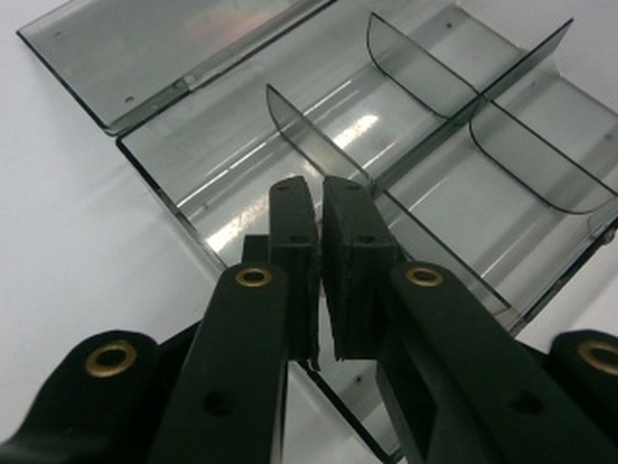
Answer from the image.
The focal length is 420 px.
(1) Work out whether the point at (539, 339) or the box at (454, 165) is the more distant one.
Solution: The box at (454, 165)
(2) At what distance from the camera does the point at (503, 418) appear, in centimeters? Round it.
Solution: 5cm
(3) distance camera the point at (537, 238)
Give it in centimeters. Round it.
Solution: 17cm
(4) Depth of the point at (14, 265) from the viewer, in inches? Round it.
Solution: 6in
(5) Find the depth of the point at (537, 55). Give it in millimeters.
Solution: 180mm
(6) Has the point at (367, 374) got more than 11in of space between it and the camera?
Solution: Nope
